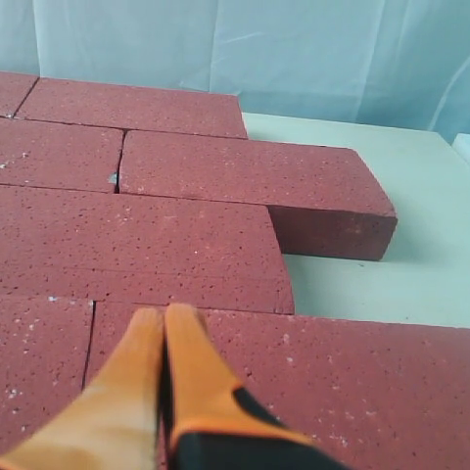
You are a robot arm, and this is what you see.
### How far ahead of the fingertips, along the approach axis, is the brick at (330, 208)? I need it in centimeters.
approximately 27.7cm

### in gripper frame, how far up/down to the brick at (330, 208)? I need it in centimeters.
down 6.4cm

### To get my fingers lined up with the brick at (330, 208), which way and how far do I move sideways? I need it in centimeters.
right 13.8cm

